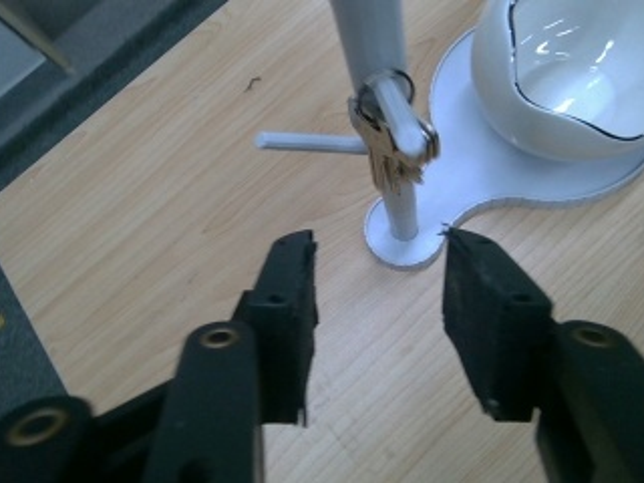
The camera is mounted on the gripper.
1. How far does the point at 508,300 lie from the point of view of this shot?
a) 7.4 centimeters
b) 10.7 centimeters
a)
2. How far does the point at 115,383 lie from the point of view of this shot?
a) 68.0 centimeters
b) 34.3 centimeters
b)
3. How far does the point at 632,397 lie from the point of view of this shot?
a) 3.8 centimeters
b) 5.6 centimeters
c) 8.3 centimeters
b)
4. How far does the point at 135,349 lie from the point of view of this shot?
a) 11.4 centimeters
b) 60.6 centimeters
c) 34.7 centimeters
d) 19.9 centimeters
c)
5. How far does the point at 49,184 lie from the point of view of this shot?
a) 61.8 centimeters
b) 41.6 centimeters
b)
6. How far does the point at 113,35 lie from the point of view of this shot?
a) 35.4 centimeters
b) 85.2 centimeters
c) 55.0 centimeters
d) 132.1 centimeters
d)
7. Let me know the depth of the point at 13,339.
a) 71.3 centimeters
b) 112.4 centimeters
b)
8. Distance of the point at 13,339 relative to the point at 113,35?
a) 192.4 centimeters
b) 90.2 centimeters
b)
